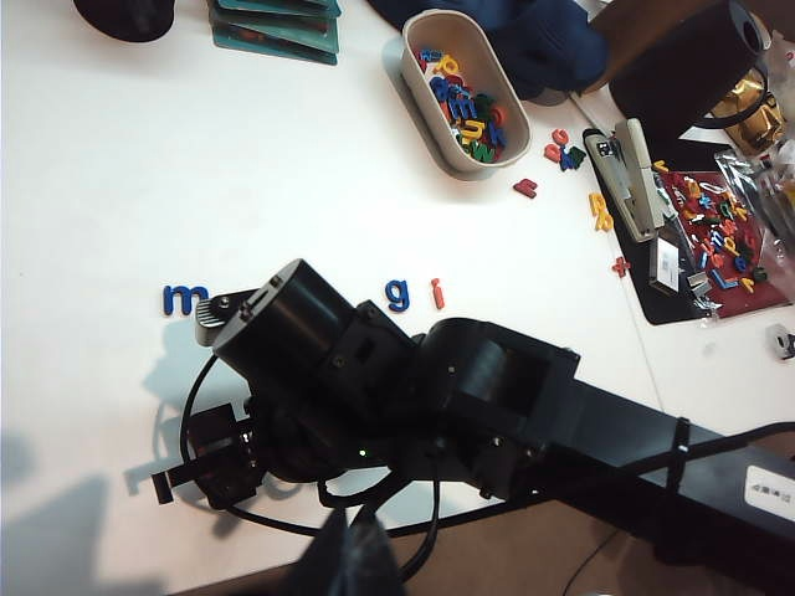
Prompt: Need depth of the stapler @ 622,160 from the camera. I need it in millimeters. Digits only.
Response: 756

